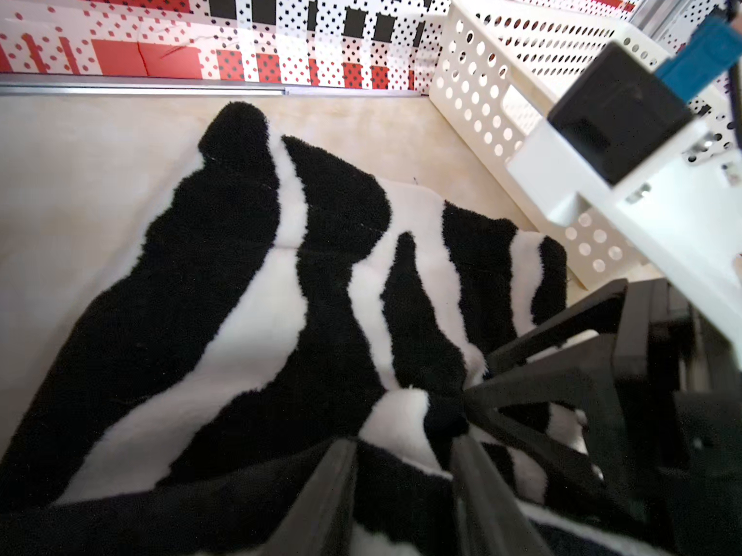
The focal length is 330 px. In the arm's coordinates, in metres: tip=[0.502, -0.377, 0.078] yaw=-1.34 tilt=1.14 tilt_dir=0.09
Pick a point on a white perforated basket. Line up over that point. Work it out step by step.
White perforated basket: pixel (500, 66)
Spot straight below the gripper: (368, 477)
Error right in the image ≈ 0.074 m
Error up in the image ≈ 0.253 m
Image right, in the arm's axes = (cos(yaw), sin(yaw)) = (cos(-1.34), sin(-1.34)) = (0.229, -0.973)
Image up, in the arm's axes = (-sin(yaw), cos(yaw)) = (0.973, 0.229)
Move = error right · image right + error up · image up = 0.074 · (0.229, -0.973) + 0.253 · (0.973, 0.229) = (0.263, -0.014) m
Target = tip + move = (0.502, -0.377) + (0.263, -0.014) = (0.765, -0.391) m
Length of the move = √(0.263² + (-0.014)²) = 0.263 m
Lined up already (within 0.02 m)? 0.263 ≥ 0.02, so no
